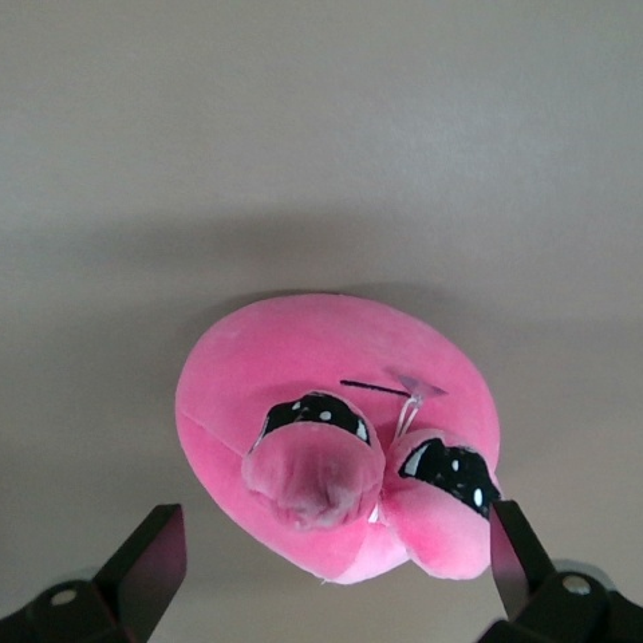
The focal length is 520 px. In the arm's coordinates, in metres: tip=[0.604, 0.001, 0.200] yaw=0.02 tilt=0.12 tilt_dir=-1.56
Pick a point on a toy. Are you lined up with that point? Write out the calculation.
Toy: pixel (338, 425)
Spot straight below the gripper: (341, 480)
Error right in the image ≈ -0.003 m
Error up in the image ≈ 0.012 m
Image right, in the arm's axes = (cos(yaw), sin(yaw)) = (cos(0.02), sin(0.02)) = (1.000, 0.020)
Image up, in the arm's axes = (-sin(yaw), cos(yaw)) = (-0.020, 1.000)
Move = error right · image right + error up · image up = -0.003 · (1.000, 0.020) + 0.012 · (-0.020, 1.000) = (-0.003, 0.012) m
Goal = tip + move = (0.604, 0.001) + (-0.003, 0.012) = (0.601, 0.013) m
Distance to move = √((-0.003)² + 0.012²) = 0.012 m
Lined up (within 0.02 m)? 0.012 < 0.02, so yes
